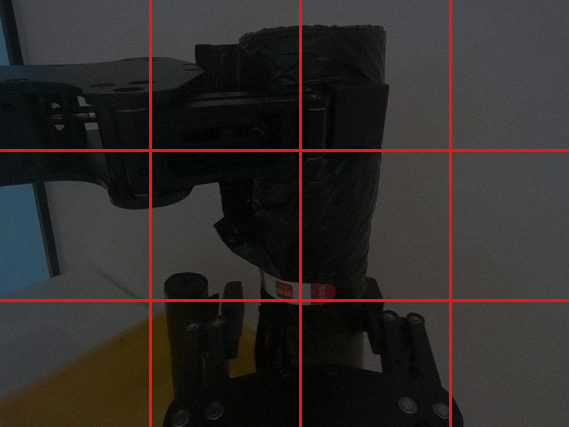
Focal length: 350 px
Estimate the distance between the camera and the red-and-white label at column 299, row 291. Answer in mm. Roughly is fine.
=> 139 mm
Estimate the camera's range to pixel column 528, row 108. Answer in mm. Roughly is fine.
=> 230 mm
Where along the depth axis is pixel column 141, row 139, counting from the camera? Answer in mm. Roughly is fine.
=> 87 mm
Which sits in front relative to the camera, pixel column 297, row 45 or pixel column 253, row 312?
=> Pixel column 297, row 45
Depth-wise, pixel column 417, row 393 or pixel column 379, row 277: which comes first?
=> Pixel column 417, row 393
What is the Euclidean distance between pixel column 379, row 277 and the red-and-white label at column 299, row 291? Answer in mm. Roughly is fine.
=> 220 mm
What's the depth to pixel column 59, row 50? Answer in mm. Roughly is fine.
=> 555 mm
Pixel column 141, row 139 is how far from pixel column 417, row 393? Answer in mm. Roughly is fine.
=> 107 mm
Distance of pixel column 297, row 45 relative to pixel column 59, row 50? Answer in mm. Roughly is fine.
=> 616 mm
